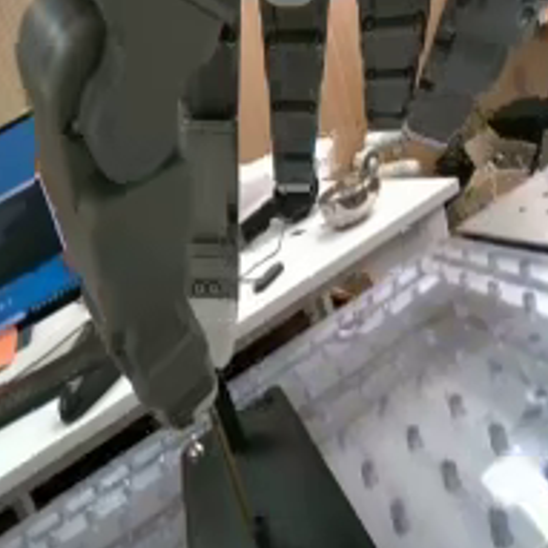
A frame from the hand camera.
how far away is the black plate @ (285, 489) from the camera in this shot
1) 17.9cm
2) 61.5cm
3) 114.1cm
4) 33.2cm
1)
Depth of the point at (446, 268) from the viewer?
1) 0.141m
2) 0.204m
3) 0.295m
3)
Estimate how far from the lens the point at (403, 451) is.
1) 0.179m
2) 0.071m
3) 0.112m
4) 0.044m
1)
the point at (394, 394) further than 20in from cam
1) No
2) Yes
1)
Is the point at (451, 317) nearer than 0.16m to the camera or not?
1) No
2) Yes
1)
